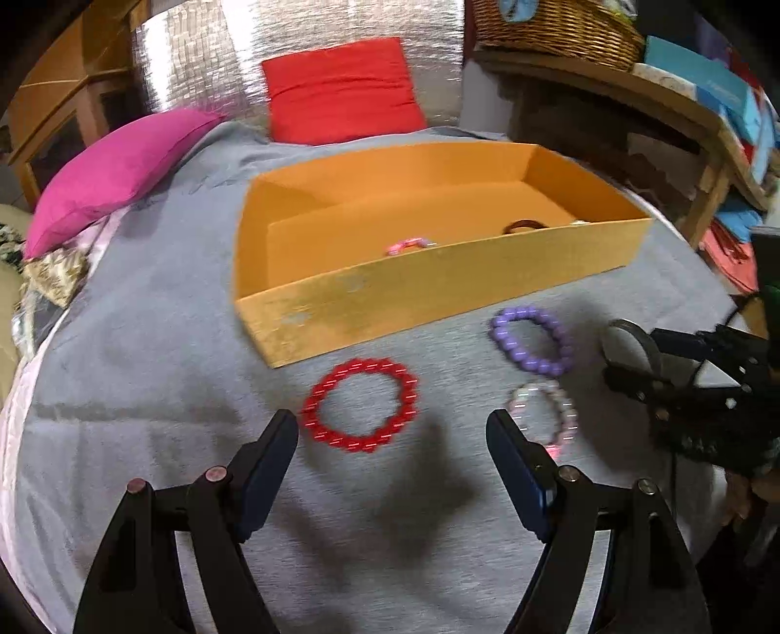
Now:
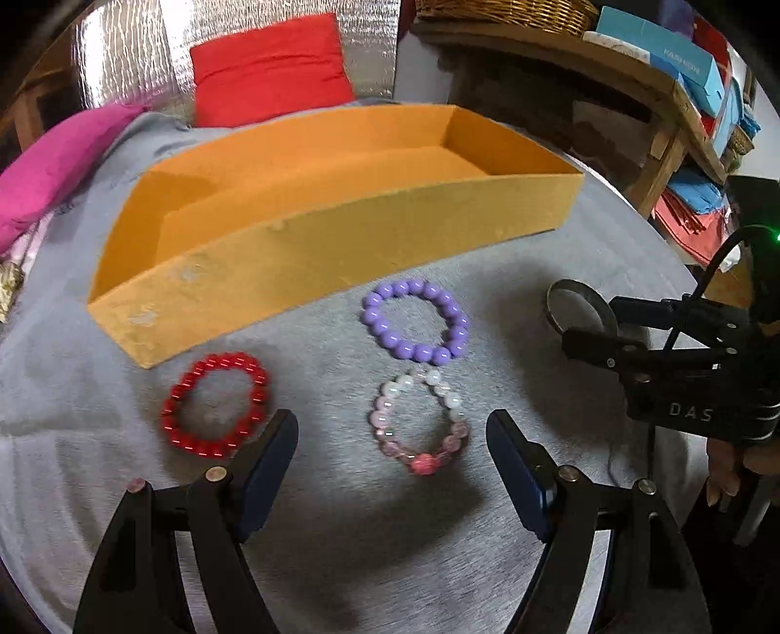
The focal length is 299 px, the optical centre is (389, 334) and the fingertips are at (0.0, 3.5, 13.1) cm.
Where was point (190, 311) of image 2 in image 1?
[342, 317]
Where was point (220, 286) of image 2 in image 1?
[375, 297]
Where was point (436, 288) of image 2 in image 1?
[547, 314]
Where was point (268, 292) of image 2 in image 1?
[411, 308]
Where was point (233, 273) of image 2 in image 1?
[391, 288]
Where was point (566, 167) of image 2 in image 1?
[634, 209]
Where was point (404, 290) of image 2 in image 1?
[523, 315]
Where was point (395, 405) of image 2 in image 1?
[524, 406]
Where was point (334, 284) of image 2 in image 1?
[461, 305]
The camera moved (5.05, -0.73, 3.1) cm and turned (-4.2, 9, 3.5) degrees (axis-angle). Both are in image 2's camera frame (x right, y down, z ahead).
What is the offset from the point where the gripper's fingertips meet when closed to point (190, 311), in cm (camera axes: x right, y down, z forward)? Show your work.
Match in image 1: (342, 317)
Lens distortion: too large to triangulate
Depth ≈ 13.1 cm
Right of the camera ≈ -10.4 cm
Down from the camera ≈ -1.2 cm
Offset = (right, down, depth) - fingertips = (-10.4, -1.2, 13.1) - (0.0, 3.5, 13.1) = (-10.4, -4.7, 0.0) cm
Is that point where the fingertips would close? no
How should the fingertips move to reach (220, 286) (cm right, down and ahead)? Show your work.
Match in image 1: (375, 297)
Lens distortion: too large to triangulate
Depth ≈ 13.0 cm
Right of the camera ≈ -8.4 cm
Down from the camera ≈ -2.4 cm
Offset = (right, down, depth) - fingertips = (-8.4, -2.4, 13.0) - (0.0, 3.5, 13.1) = (-8.4, -5.9, -0.1) cm
Is that point where the fingertips would close? no
